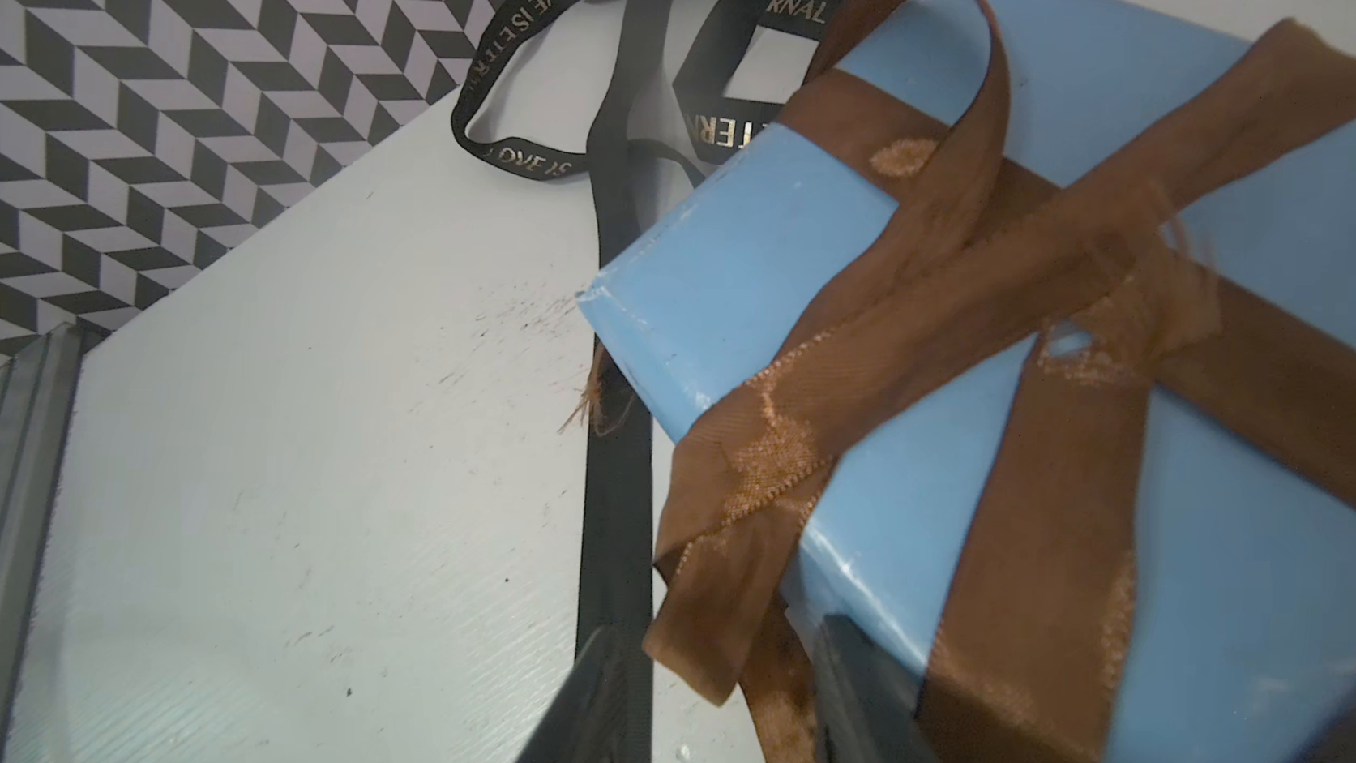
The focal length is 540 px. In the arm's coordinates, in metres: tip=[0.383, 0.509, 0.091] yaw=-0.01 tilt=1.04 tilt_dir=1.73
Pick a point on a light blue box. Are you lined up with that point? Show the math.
Light blue box: at (1282, 596)
Spot straight below the gripper: (706, 653)
Error right in the image ~ 0.082 m
Error up in the image ~ 0.005 m
Image right, in the arm's axes = (cos(yaw), sin(yaw)) = (cos(-0.01), sin(-0.01)) = (1.000, -0.010)
Image up, in the arm's axes = (-sin(yaw), cos(yaw)) = (0.010, 1.000)
Move = error right * image right + error up * image up = 0.082 * (1.000, -0.010) + 0.005 * (0.010, 1.000) = (0.082, 0.004) m
Goal = tip + move = (0.383, 0.509) + (0.082, 0.004) = (0.465, 0.513) m
Length of the move = sqrt(0.082**2 + 0.004**2) = 0.082 m
Lined up (within 0.02 m)? 0.082 >= 0.02, so no
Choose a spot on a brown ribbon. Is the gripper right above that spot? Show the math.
Brown ribbon: at (1001, 255)
Spot straight below the gripper: (706, 653)
Error right in the image ~ 0.060 m
Error up in the image ~ 0.061 m
Image right, in the arm's axes = (cos(yaw), sin(yaw)) = (cos(-0.01), sin(-0.01)) = (1.000, -0.010)
Image up, in the arm's axes = (-sin(yaw), cos(yaw)) = (0.010, 1.000)
Move = error right * image right + error up * image up = 0.060 * (1.000, -0.010) + 0.061 * (0.010, 1.000) = (0.061, 0.060) m
Goal = tip + move = (0.383, 0.509) + (0.061, 0.060) = (0.444, 0.569) m
Length of the move = sqrt(0.061**2 + 0.060**2) = 0.086 m
Lined up (within 0.02 m)? 0.086 >= 0.02, so no
